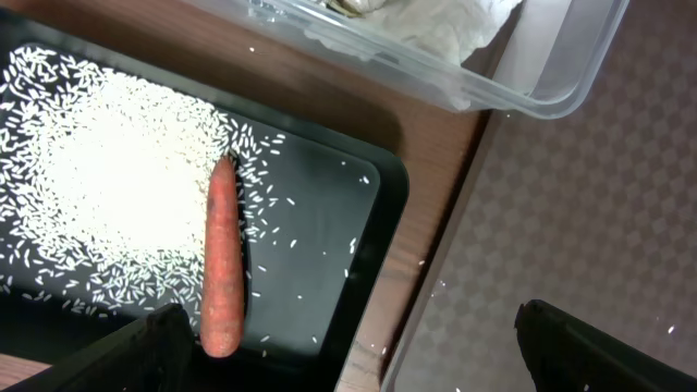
depth to pixel (326, 129) = 9.0 inches.
closer one (pixel (600, 376), pixel (417, 370)) = Pixel (600, 376).
pixel (615, 127) z distance from camera = 10.6 inches.
range pixel (600, 376) to pixel (81, 316) = 11.8 inches.
distance between pixel (417, 370) and pixel (326, 129) = 7.9 inches.
farther target (pixel (132, 31), pixel (574, 194)) = Pixel (574, 194).
viewer distance to pixel (81, 316) = 9.6 inches.
dist pixel (574, 194) to pixel (132, 31) = 13.2 inches.
